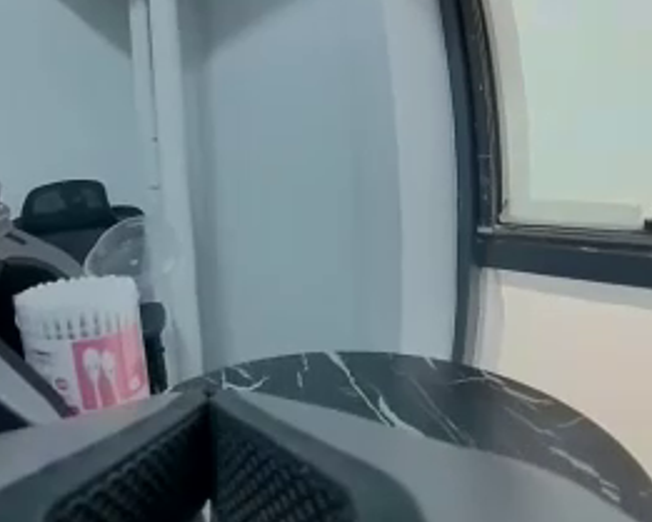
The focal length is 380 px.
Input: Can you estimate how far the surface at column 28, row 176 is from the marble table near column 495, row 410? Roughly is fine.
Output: 1473 millimetres
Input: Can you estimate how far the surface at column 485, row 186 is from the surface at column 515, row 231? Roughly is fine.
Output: 122 millimetres
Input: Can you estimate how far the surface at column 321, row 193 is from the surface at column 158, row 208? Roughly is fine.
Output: 525 millimetres
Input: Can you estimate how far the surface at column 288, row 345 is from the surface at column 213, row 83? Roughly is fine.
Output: 843 millimetres
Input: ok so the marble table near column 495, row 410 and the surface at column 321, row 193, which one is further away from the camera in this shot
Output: the surface at column 321, row 193
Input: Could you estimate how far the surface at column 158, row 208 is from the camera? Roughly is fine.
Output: 1060 millimetres
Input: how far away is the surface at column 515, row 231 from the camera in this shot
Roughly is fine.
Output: 877 millimetres
